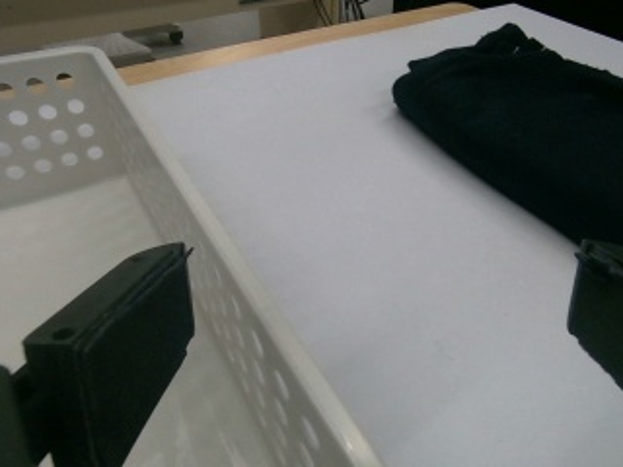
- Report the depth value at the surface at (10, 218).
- around 264 mm
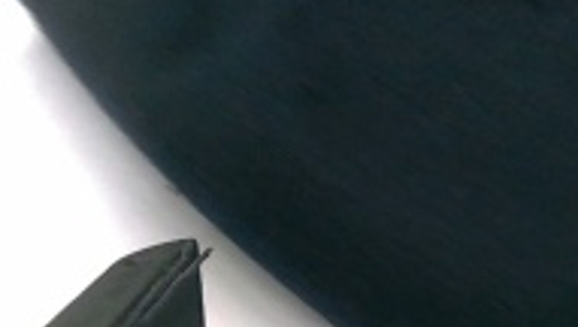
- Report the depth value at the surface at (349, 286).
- around 132 mm
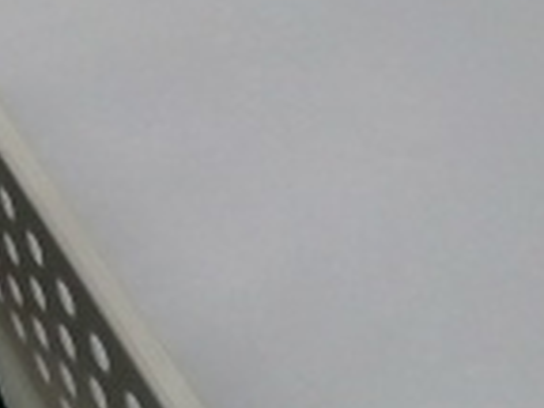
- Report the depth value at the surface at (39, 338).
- around 195 mm
